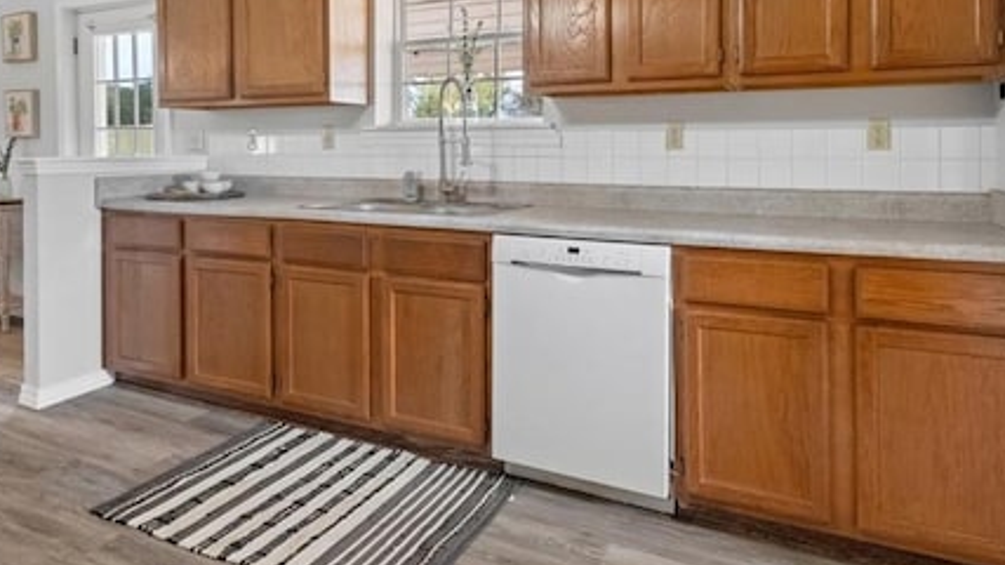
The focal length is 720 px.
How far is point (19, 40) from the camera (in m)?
4.945
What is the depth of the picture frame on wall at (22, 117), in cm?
494.5
